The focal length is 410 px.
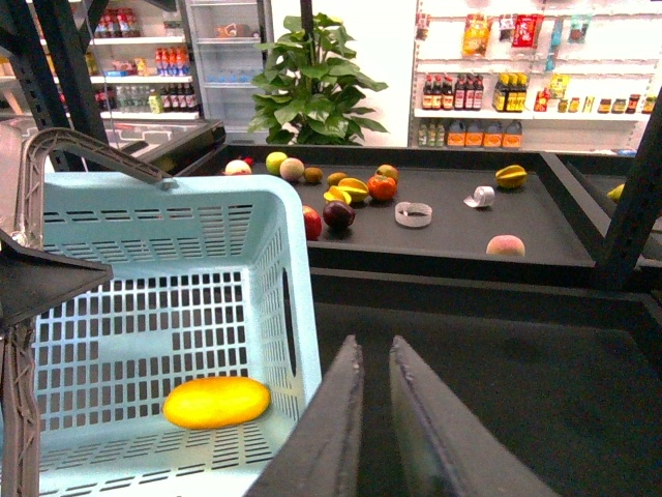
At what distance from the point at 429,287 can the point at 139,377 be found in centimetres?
50.8

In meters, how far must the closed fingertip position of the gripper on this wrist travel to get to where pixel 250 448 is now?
0.365

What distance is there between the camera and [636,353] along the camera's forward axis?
0.689 metres

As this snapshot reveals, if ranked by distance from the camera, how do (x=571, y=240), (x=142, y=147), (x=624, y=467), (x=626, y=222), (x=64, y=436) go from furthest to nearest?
(x=142, y=147) → (x=571, y=240) → (x=626, y=222) → (x=624, y=467) → (x=64, y=436)

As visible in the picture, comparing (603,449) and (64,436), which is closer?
(64,436)

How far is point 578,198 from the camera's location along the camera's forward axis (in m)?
1.054

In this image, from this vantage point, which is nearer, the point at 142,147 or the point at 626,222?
the point at 626,222

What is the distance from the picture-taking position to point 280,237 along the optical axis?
0.429m

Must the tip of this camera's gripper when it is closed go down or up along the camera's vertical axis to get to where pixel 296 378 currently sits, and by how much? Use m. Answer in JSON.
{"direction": "down", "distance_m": 0.098}

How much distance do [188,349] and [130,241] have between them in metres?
0.157

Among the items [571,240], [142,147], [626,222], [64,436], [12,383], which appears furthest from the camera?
[142,147]

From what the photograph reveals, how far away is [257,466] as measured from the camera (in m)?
0.365

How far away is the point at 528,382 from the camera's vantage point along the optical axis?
0.649 meters

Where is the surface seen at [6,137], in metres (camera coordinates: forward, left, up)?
(0.233, 0.186, 0.067)

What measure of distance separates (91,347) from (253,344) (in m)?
0.197

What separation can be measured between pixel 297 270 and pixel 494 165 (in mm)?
1222

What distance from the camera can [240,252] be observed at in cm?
53.1

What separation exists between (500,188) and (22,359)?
1.292 m

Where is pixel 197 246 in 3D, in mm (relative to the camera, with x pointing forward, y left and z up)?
(501, 163, 8)

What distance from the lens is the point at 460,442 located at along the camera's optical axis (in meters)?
0.065

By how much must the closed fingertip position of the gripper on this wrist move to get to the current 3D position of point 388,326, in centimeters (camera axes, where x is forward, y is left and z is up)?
(66.5, -9.8, -11.3)

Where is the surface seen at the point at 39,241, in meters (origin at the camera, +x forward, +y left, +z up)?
(0.229, 0.164, 0.007)

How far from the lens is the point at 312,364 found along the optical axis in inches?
14.90

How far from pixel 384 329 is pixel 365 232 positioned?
14.47 inches

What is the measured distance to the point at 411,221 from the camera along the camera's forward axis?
110.0 centimetres

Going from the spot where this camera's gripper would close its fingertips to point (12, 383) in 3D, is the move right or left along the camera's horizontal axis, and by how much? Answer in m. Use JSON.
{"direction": "left", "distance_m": 0.168}

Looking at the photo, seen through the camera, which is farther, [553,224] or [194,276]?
[553,224]
